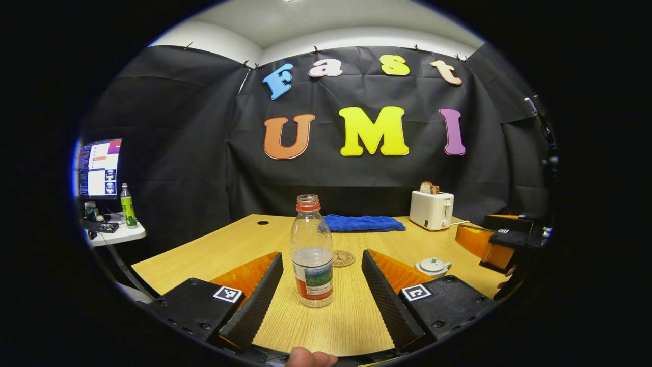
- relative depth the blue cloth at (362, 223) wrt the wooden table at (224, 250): 0.221 m.
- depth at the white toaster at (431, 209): 0.497 m.
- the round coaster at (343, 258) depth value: 0.368 m.
